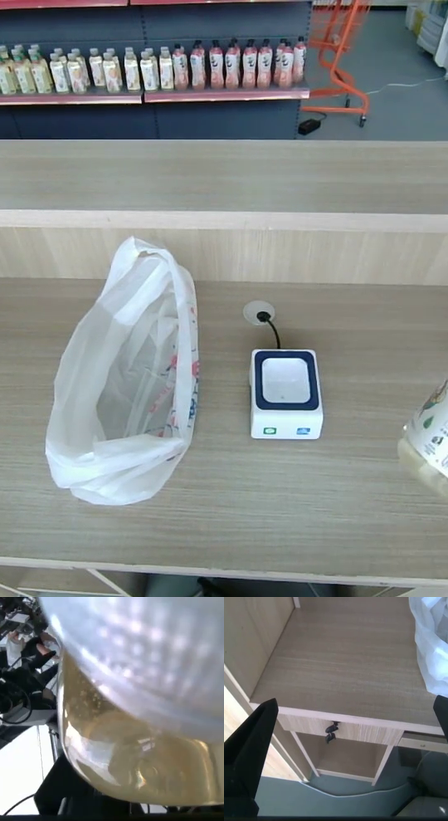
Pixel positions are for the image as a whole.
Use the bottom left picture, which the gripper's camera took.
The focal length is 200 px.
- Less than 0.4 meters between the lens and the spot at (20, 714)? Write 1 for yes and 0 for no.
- 0
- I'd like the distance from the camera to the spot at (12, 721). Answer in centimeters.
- 60 centimeters
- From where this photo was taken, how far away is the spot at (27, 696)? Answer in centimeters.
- 61 centimeters
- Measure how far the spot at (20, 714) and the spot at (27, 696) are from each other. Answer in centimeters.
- 6 centimeters
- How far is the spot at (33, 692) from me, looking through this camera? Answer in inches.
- 25 inches
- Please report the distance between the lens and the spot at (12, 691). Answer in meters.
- 0.59 meters
